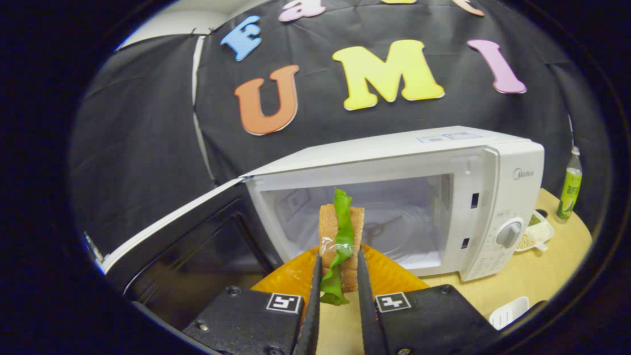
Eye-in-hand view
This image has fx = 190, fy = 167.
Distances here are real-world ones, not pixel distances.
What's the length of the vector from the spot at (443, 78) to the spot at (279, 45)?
62.0 cm
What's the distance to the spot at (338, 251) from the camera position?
11.9 cm
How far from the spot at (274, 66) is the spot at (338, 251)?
71.7 cm
